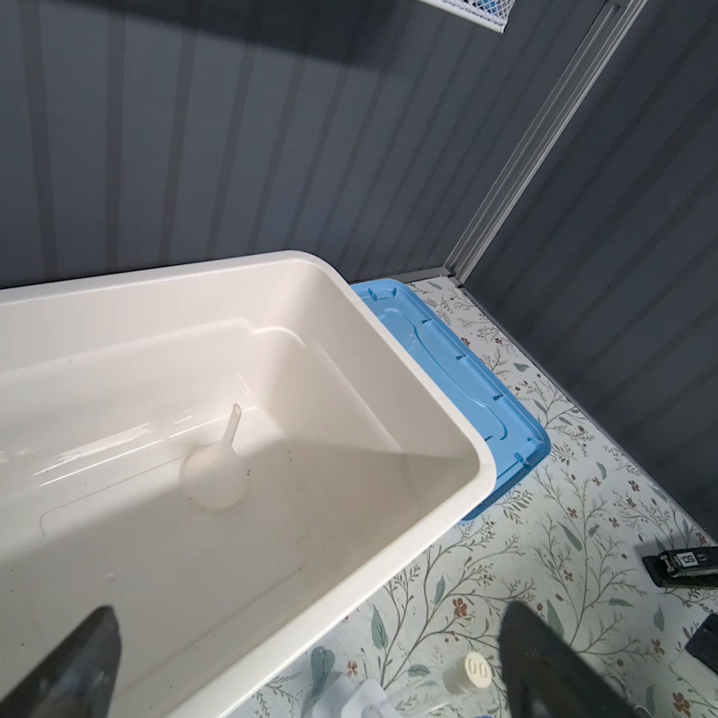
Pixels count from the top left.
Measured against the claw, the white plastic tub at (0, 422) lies left.
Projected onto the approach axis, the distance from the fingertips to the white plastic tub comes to nineteen centimetres.
